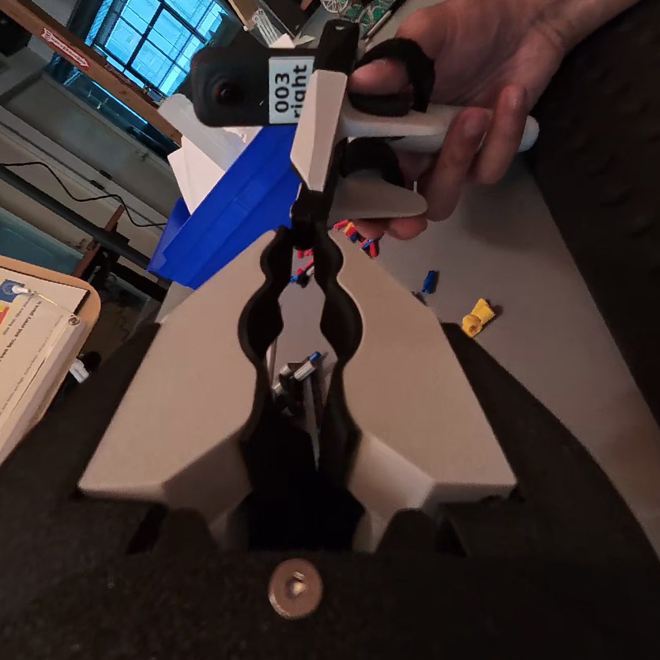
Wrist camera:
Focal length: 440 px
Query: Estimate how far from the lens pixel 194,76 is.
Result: 23.9 centimeters
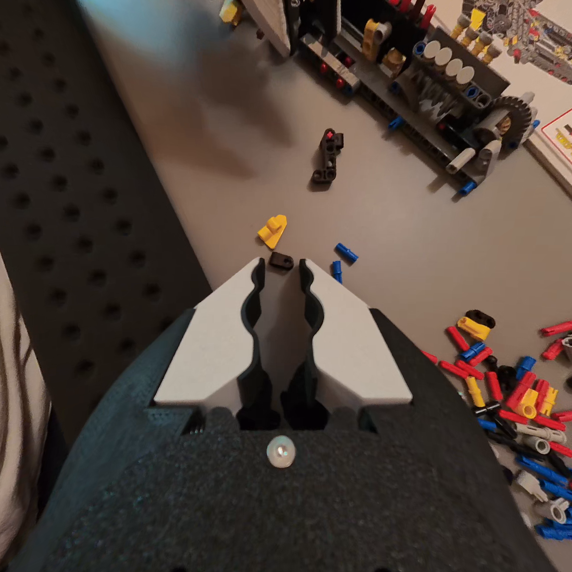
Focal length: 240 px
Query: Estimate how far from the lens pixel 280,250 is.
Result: 15.8 centimeters
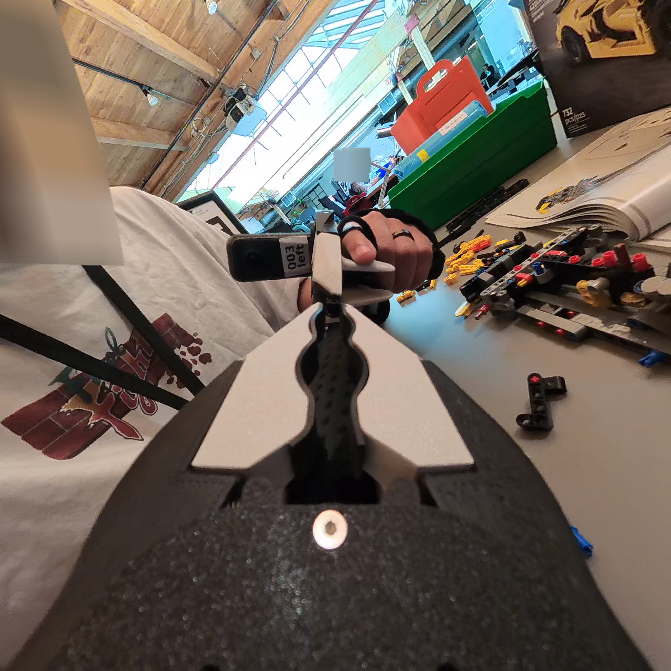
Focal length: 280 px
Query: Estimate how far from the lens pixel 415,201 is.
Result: 53.6 centimeters
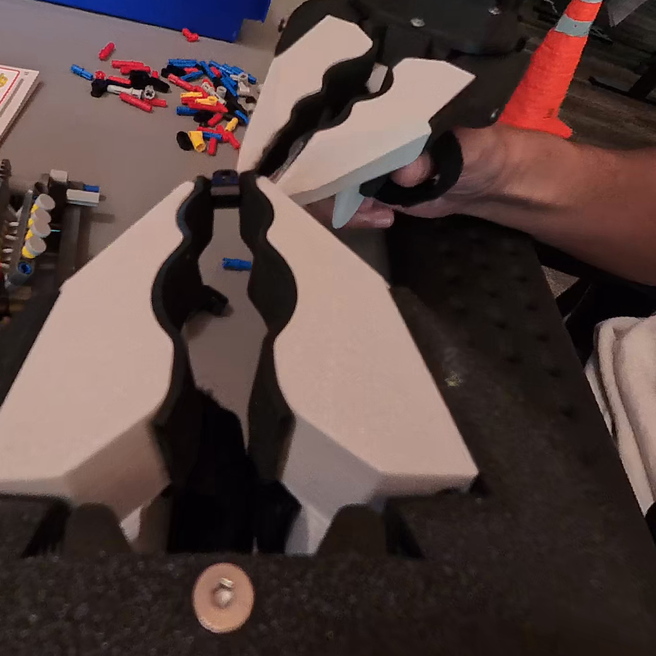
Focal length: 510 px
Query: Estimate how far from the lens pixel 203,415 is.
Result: 21.3 centimeters
